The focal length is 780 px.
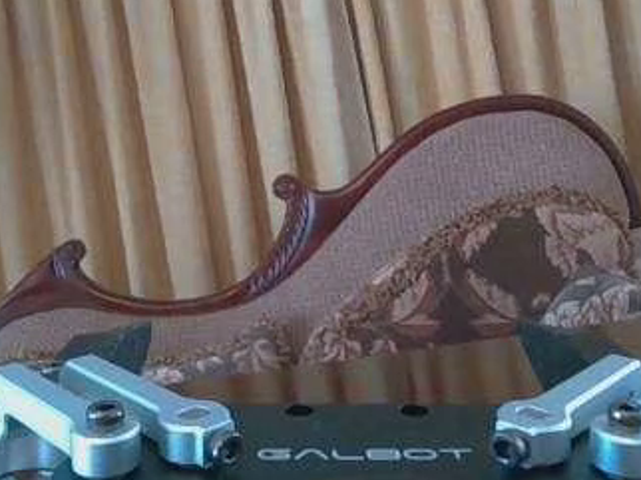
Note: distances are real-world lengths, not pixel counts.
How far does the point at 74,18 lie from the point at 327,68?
825mm

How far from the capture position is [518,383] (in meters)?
0.60

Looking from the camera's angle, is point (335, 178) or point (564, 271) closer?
point (564, 271)

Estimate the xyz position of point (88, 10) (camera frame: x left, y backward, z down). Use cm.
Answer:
(73.5, -238.8, -72.5)

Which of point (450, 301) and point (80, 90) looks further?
point (80, 90)

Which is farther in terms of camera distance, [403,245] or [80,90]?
[80,90]

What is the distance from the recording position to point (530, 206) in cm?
159.7

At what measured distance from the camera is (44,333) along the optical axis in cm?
187.1

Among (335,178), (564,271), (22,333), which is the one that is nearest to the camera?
(564,271)

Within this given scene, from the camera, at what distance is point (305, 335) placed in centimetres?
178.7

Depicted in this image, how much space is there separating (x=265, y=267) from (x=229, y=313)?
0.456 feet

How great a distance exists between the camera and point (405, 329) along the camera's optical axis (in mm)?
1595

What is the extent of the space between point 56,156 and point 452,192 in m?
1.32

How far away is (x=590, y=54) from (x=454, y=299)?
3.828 feet

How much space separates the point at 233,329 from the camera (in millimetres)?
1848

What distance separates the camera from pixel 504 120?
182.9 centimetres

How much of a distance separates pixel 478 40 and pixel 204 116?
0.88 metres

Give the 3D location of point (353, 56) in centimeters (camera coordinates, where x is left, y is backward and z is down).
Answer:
(-10.1, -236.2, -56.5)

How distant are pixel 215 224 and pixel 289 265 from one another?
60.6 centimetres

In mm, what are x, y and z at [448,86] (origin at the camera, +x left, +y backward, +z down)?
(-401, -2412, -480)

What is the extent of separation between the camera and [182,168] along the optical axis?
2.42 meters

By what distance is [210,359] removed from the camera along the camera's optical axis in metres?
1.72

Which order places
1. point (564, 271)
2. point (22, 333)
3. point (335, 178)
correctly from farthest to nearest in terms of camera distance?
point (335, 178) → point (22, 333) → point (564, 271)
